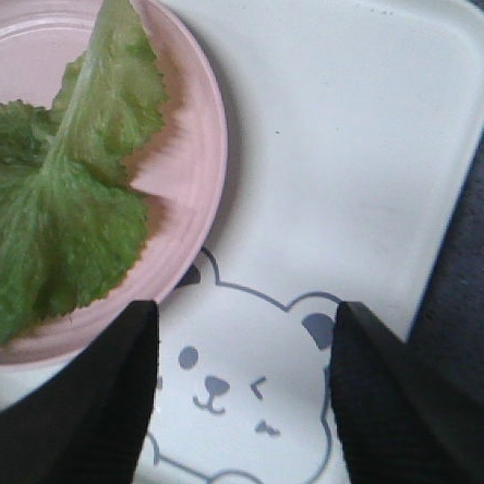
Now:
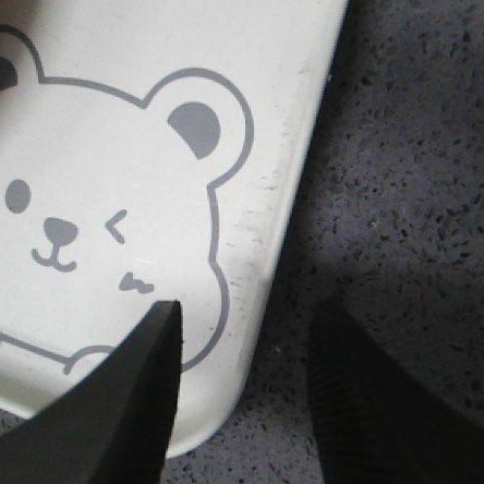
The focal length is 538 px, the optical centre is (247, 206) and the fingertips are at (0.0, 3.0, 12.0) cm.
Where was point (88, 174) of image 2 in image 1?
[242, 349]
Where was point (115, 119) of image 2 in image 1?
[265, 316]
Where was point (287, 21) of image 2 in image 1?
[385, 274]
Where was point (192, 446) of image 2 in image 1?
out of view
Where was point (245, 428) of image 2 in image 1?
out of view
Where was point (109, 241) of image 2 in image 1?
[251, 397]
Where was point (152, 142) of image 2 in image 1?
[289, 334]
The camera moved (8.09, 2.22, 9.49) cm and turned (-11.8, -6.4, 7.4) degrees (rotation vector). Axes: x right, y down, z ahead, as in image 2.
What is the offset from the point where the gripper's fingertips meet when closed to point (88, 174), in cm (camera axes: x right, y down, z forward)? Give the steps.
Match in image 1: (242, 349)
Lens distortion: small
Corrected for the turn = (242, 349) rotated by (11.8, 6.4, -7.4) degrees = (313, 231)
Disparity in x = 313 - 88 = 225 px
Pixels from centre = 313 - 247 = 66 px
Depth = (focal length × move right - pixels from centre × move ahead) / disparity = (538 × 8.09 - 66 × 9.49) / 225 = (4352.42 - 626.34) / 225 = 3726.08 / 225 = 16.6 cm
Right of the camera = (x - centre x) × depth / focal length = (88 - 247) × 16.6 / 538 = -4.9 cm
Down from the camera = (y - centre y) × depth / focal length = (174 - 206) × 16.6 / 538 = -1.0 cm
From the fingertips = (right, down, depth) - fingertips = (-4.9, -1.0, 16.6) - (0.0, 3.0, 12.0) = (-4.9, -4.0, 4.6) cm
Between the fingers? no
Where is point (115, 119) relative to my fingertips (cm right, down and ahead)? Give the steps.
Match in image 1: (265, 316)
Lens distortion: small
Corrected for the turn = (265, 316) rotated by (11.8, 6.4, -7.4) degrees = (332, 197)
Disparity in x = 332 - 115 = 217 px
Pixels from centre = 332 - 247 = 85 px
Depth = (focal length × move right - pixels from centre × move ahead) / disparity = (538 × 8.09 - 85 × 9.49) / 217 = (4352.42 - 806.65) / 217 = 3545.77 / 217 = 16.3 cm
Right of the camera = (x - centre x) × depth / focal length = (115 - 247) × 16.3 / 538 = -4.0 cm
Down from the camera = (y - centre y) × depth / focal length = (119 - 206) × 16.3 / 538 = -2.6 cm
From the fingertips = (right, down, depth) - fingertips = (-4.0, -2.6, 16.3) - (0.0, 3.0, 12.0) = (-4.0, -5.6, 4.3) cm
Between the fingers? no
